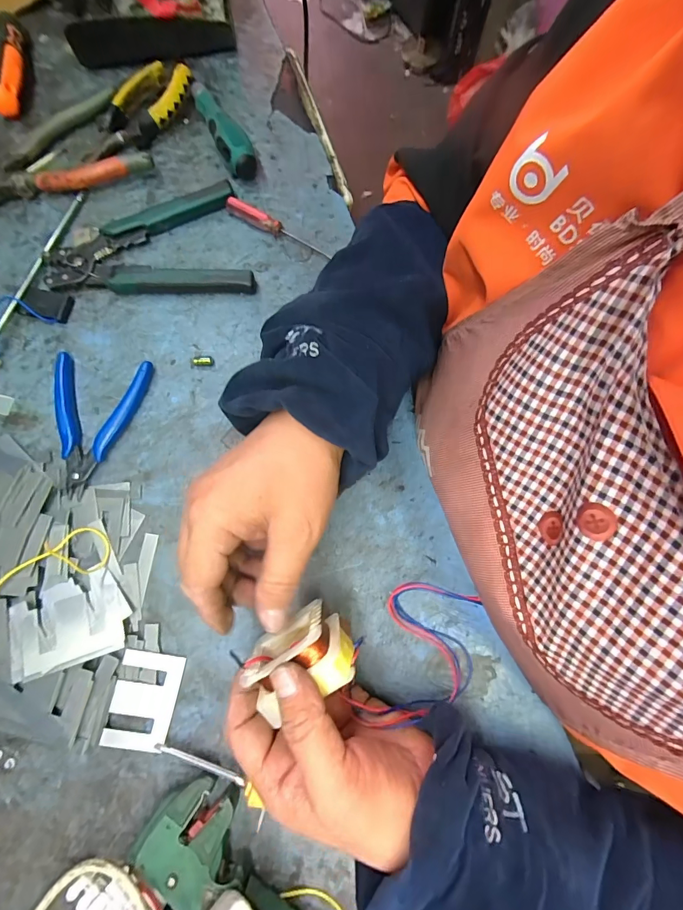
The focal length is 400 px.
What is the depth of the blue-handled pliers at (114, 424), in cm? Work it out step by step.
Edge pixels: (68, 353), (68, 493)
Actual size parallel to the image plane ≈ 11.8 cm
Apparent size = 493 - 353 = 140 px
Depth = focal length × actual size / apparent size = 400 × 11.8 / 140 = 33.7 cm
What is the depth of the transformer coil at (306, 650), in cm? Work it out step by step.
Edge pixels: (241, 682), (340, 620)
Actual size parallel to the image plane ≈ 7.1 cm
Apparent size = √((340 - 241)² + (682 - 620)²) = 117 px
Depth = focal length × actual size / apparent size = 400 × 7.1 / 117 = 24.3 cm
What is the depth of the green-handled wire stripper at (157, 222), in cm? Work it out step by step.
Edge pixels: (42, 278), (254, 276)
Actual size parallel to the image plane ≈ 19.5 cm
Apparent size = √((254 - 42)² + (278 - 276)²) = 212 px
Depth = focal length × actual size / apparent size = 400 × 19.5 / 212 = 36.8 cm
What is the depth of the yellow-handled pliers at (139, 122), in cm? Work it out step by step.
Edge pixels: (185, 63), (92, 162)
Actual size parallel to the image plane ≈ 13.2 cm
Apparent size = √((185 - 92)² + (162 - 63)²) = 136 px
Depth = focal length × actual size / apparent size = 400 × 13.2 / 136 = 38.8 cm
